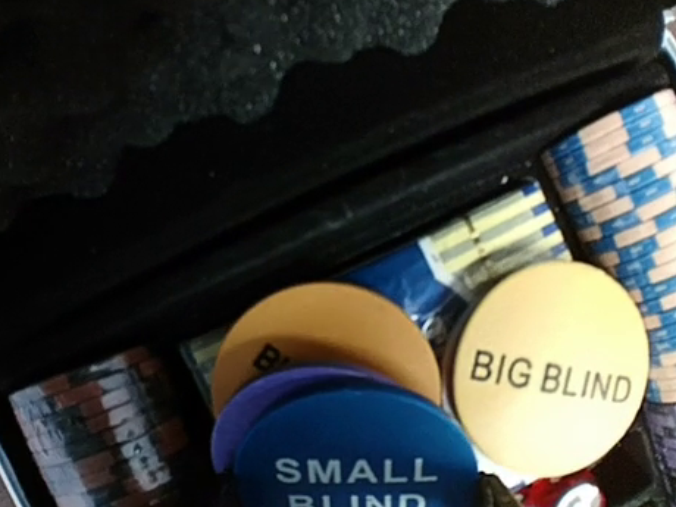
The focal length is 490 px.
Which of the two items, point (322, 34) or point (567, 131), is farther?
point (567, 131)

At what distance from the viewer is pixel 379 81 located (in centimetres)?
9.0

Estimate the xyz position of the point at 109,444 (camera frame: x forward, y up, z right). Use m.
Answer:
(0.087, -0.038, -0.046)

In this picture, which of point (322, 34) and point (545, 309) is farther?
point (545, 309)

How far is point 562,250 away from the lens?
0.106 metres

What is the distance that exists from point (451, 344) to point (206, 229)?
0.055 metres

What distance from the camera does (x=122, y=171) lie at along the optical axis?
0.283ft

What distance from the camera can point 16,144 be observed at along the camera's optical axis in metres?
0.057

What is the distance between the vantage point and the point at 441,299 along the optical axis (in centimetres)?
10.5

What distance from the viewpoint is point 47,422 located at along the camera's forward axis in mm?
85

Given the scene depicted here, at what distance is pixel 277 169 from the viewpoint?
92 mm

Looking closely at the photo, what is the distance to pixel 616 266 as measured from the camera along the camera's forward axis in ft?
0.329

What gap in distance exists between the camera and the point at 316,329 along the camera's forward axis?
93 mm

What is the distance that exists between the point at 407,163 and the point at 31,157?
0.067 metres

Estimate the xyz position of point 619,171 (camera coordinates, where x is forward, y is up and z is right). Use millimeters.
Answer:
(93, 17, 60)

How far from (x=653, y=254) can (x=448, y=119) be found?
5.4 centimetres

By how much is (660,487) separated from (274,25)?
0.479ft

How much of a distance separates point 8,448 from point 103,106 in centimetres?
8.8

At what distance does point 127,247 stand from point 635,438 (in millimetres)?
132

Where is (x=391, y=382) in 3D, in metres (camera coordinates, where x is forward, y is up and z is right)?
(0.082, -0.022, 0.009)
